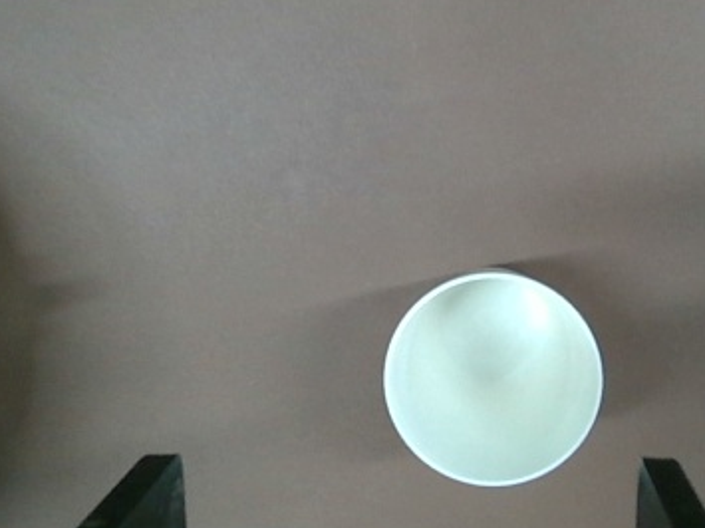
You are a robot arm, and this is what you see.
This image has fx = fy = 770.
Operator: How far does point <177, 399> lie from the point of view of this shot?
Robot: Approximately 378 mm
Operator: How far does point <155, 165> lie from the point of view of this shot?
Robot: Approximately 365 mm
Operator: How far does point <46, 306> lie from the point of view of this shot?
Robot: Approximately 383 mm
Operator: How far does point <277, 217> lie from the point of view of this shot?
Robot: Approximately 359 mm
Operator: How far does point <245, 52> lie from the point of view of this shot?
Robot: Approximately 351 mm
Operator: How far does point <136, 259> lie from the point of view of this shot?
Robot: Approximately 372 mm
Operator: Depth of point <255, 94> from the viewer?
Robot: Approximately 353 mm
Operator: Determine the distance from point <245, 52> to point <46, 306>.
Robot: Approximately 151 mm
